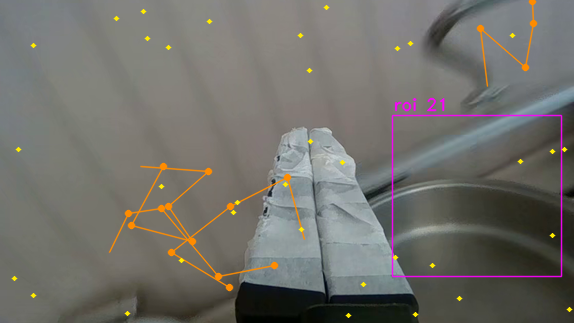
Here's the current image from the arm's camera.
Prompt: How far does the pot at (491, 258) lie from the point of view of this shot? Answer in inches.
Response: Approximately 17.0 inches.

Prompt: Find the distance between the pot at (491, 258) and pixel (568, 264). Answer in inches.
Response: Approximately 3.0 inches.

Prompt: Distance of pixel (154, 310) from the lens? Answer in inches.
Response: Approximately 19.9 inches.

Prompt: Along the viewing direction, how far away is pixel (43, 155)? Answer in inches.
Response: Approximately 14.5 inches.

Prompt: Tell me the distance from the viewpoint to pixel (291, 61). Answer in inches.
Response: Approximately 16.0 inches.

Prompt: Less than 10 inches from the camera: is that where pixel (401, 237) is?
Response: No.

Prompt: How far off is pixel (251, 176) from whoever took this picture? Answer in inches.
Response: Approximately 18.3 inches.

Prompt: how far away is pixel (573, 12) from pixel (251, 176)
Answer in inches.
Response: Approximately 21.2 inches.

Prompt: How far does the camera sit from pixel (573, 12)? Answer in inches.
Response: Approximately 19.9 inches.

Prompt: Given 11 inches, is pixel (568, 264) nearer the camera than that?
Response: No.

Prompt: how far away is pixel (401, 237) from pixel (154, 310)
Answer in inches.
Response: Approximately 15.2 inches.

